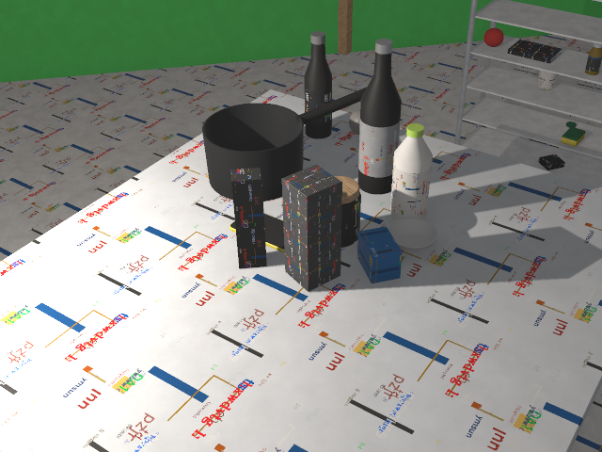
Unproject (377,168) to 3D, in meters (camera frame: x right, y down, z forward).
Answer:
(0.148, -0.112, 1.427)

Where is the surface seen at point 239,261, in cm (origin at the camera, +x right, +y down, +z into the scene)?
(-10.6, 6.1, 127.5)

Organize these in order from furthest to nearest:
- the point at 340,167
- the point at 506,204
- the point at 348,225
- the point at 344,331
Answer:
the point at 340,167 > the point at 506,204 > the point at 348,225 > the point at 344,331

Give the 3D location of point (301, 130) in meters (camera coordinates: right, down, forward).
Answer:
(0.001, -0.186, 1.442)

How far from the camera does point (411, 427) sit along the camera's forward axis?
1008 mm

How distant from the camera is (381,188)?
4.776 feet

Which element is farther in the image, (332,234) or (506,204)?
(506,204)

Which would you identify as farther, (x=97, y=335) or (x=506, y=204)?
(x=506, y=204)

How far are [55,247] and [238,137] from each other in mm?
448

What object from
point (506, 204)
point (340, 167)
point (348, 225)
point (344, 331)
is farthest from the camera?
point (340, 167)

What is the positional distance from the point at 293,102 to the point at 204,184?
399 millimetres

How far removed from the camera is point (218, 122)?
1.523 metres

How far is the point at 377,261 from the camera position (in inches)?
48.07

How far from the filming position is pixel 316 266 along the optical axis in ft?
3.985

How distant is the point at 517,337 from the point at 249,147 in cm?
72.1

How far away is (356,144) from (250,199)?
0.487m

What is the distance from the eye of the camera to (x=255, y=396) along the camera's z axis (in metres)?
1.056

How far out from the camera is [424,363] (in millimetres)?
1101

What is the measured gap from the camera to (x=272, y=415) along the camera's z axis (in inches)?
40.47

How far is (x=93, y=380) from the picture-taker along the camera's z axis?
108.5 cm

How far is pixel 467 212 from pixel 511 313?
0.918 feet

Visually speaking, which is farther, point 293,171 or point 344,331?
point 293,171

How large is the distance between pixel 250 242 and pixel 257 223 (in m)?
0.040
